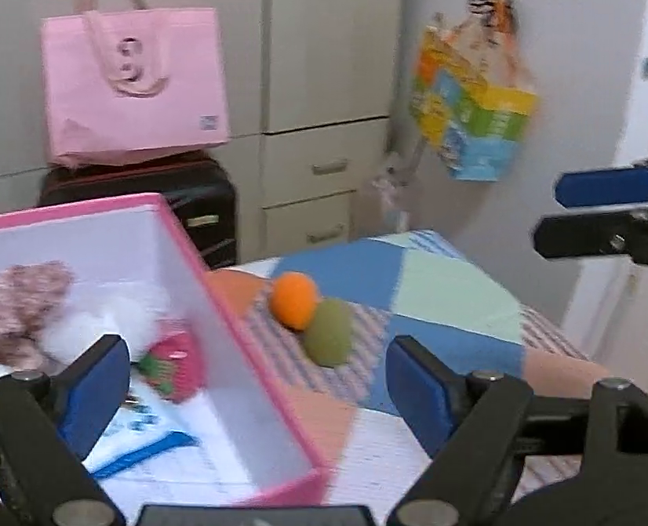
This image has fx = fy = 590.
Between the red strawberry toy at (174, 363) and the green soft egg at (329, 331), the more distant from the lens is the green soft egg.
Looking through the camera, the black suitcase at (198, 197) is about 1.00 m away.
From where the picture was taken, the orange soft ball at (293, 299) is about 0.48 m away.
